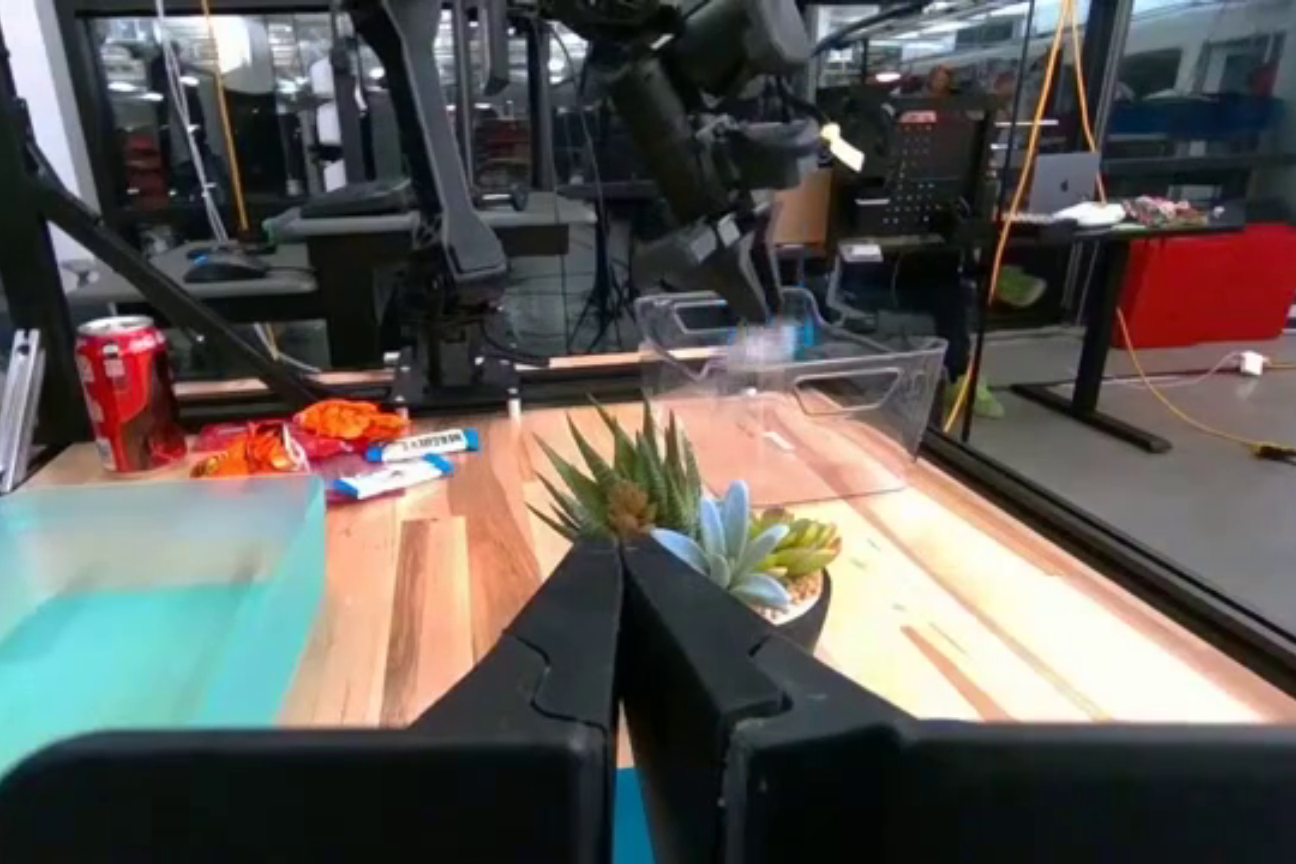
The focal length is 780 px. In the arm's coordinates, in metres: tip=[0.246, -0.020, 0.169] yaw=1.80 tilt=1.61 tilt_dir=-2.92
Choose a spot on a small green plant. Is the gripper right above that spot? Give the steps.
Small green plant: at (634, 495)
Going straight down, the gripper lands: below the image
Gap right in the image ~ 0.024 m
Gap up in the image ~ 0.211 m
Image right, in the arm's axes = (cos(yaw), sin(yaw)) = (cos(1.80), sin(1.80)) = (-0.227, 0.974)
Image up, in the arm's axes = (-sin(yaw), cos(yaw)) = (-0.974, -0.227)
Move = gap right * image right + gap up * image up = 0.024 * (-0.227, 0.974) + 0.211 * (-0.974, -0.227) = (-0.211, -0.025) m
New position = tip + move = (0.246, -0.020) + (-0.211, -0.025) = (0.035, -0.045) m
Length of the move = sqrt((-0.211)**2 + (-0.025)**2) = 0.212 m
Lined up (within 0.02 m)? 0.212 >= 0.02, so no
